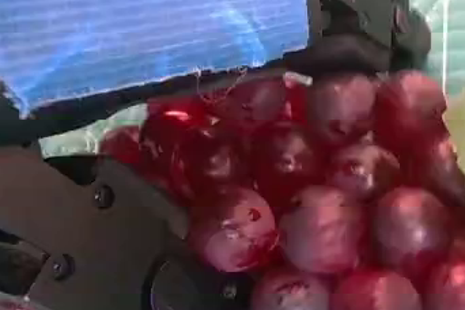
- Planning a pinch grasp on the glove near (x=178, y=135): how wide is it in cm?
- no glove in this image
- Locate any grapes with one point.
- (x=339, y=244)
